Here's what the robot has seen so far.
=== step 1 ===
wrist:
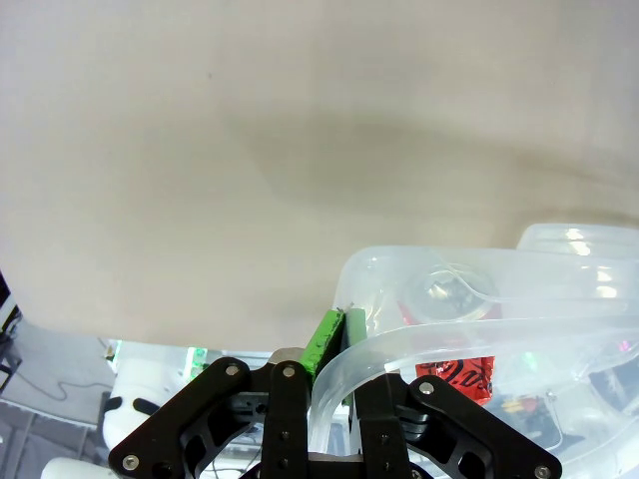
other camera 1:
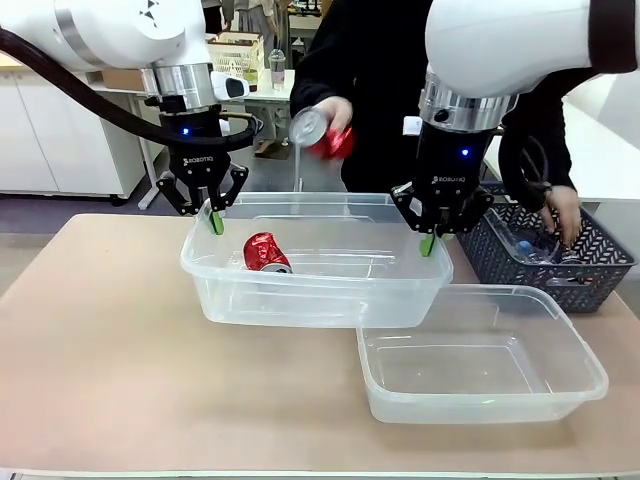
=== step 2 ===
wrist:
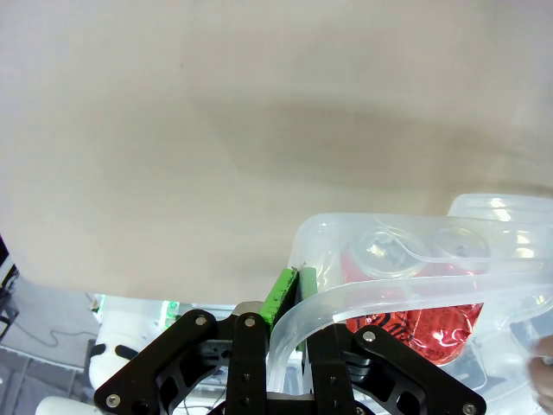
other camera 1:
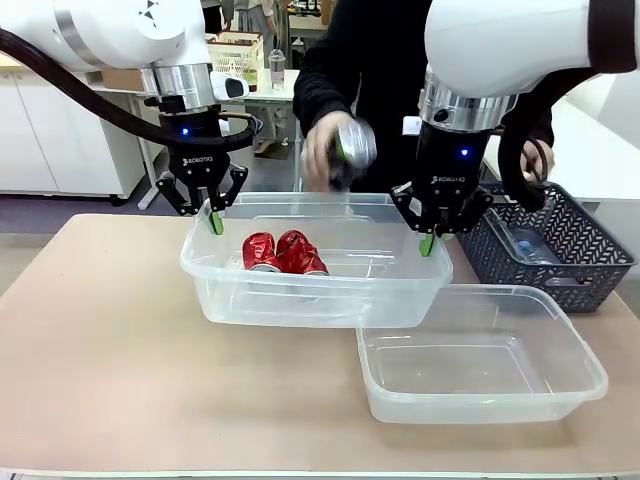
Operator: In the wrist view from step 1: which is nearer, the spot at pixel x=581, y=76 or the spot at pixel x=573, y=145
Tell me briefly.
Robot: Closer: the spot at pixel x=581, y=76
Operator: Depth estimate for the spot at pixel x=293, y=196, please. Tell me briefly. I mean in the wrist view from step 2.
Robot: Somewhere near 13.7 inches.
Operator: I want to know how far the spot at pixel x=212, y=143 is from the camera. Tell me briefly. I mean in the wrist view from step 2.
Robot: Approximately 12.0 inches.
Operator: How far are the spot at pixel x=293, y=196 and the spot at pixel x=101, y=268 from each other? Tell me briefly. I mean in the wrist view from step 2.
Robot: Estimated: 11.5 inches.
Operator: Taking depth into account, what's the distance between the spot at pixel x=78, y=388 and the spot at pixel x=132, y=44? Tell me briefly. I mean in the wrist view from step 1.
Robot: Looks like 99.3 inches.
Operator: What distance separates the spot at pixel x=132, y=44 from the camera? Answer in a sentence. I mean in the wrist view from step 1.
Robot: It's roughly 9.2 inches from the lens.
